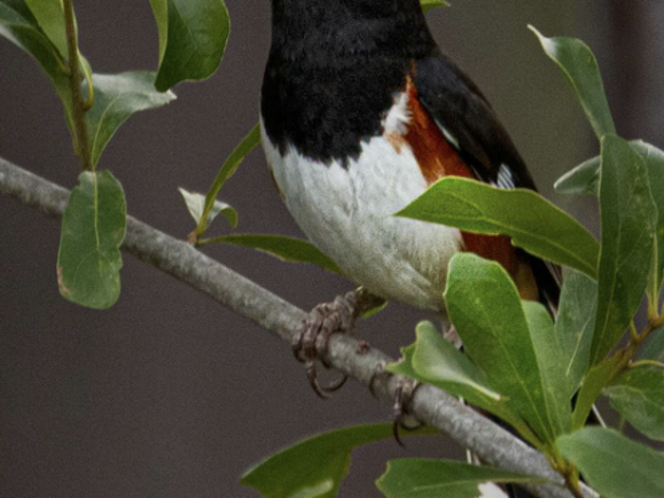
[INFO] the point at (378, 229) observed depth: 666 mm
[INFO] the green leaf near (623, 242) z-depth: 494 mm
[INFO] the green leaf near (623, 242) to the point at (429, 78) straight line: 209 mm
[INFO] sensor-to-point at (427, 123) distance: 678 mm
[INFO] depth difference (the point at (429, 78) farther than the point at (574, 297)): 160 mm
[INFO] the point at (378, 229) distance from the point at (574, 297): 154 mm
